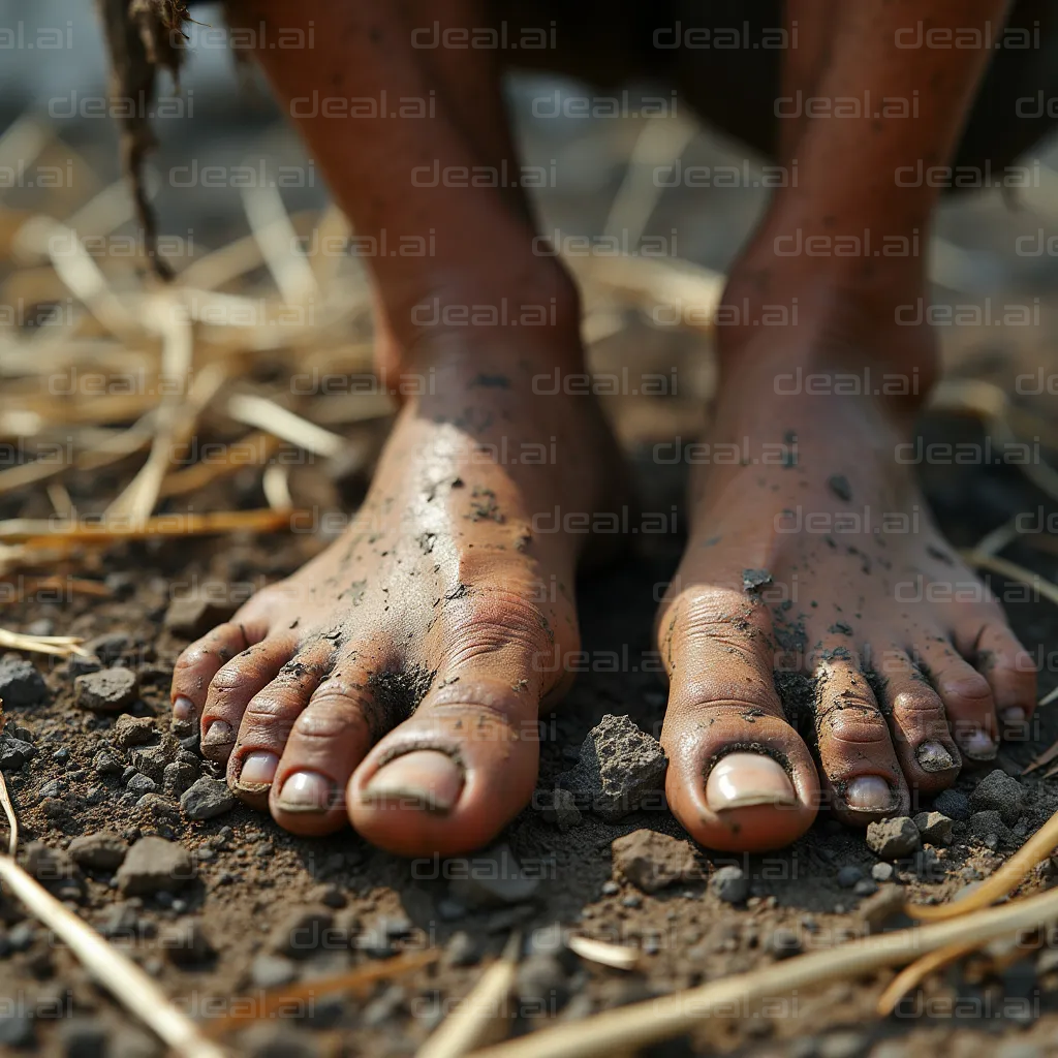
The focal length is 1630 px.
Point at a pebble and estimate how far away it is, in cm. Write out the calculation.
Pixel: (617, 769)
Edge pixels: (587, 807), (646, 733)
Size in pixels = sqrt((646 - 587)**2 + (807 - 733)**2) = 95 px
Physical size ~ 1.7 cm
Depth = focal length * physical size / size in pixels = 1630 * 1.7 / 95 = 29.2 cm
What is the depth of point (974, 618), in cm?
32.4
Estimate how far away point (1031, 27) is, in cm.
40.1
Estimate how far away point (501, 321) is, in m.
0.356
